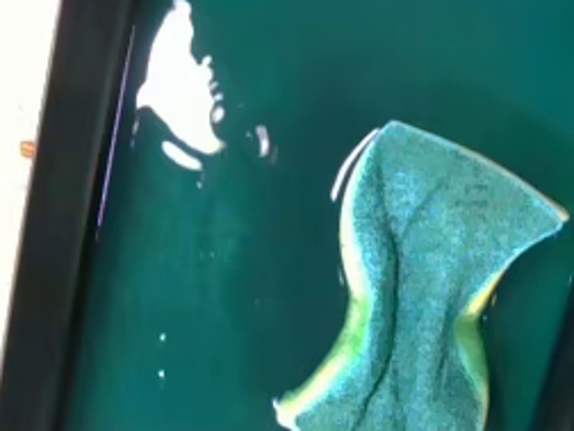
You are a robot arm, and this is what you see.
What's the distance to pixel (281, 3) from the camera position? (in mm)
265 mm
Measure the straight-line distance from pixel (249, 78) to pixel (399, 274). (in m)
0.087 m
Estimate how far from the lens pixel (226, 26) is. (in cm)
26.9 cm
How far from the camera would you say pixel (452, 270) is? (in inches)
9.2 in
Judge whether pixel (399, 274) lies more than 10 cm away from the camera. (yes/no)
Yes
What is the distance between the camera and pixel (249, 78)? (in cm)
26.9 cm
